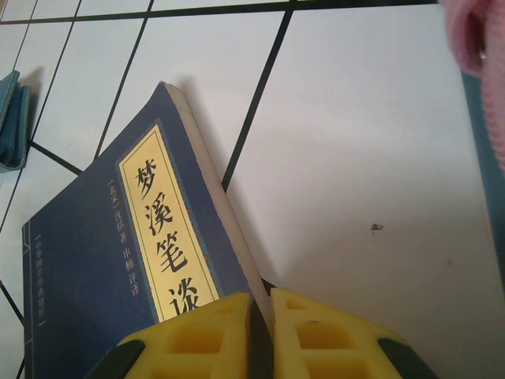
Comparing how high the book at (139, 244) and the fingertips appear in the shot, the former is higher.
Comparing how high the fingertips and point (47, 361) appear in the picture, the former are higher.
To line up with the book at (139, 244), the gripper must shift left.
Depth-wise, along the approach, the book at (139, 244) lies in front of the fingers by 37 millimetres.
